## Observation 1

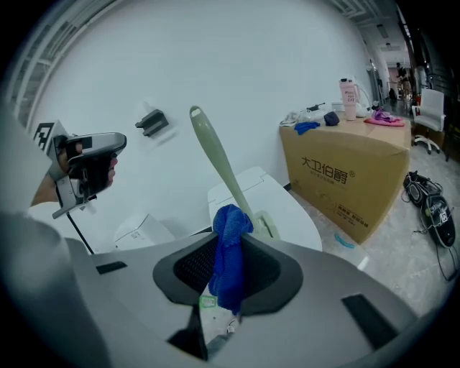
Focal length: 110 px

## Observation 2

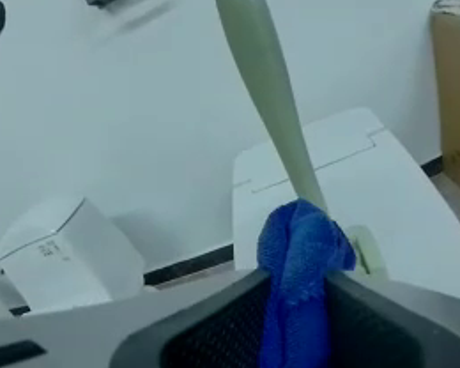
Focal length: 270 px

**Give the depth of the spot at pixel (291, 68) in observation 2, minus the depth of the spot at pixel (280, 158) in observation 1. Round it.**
-20 centimetres

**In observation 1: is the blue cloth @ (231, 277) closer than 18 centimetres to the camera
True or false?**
true

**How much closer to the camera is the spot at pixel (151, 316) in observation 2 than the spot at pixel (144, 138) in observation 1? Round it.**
48 centimetres

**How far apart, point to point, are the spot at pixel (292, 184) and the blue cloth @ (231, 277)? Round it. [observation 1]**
106 centimetres

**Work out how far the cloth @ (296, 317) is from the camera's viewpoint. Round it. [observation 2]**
10 centimetres

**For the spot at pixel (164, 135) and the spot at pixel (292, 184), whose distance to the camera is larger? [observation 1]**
the spot at pixel (292, 184)

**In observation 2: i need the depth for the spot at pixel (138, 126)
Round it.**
79 centimetres

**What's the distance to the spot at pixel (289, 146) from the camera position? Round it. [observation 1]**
75 centimetres

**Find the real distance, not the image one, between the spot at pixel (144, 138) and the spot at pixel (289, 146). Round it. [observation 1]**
102 centimetres

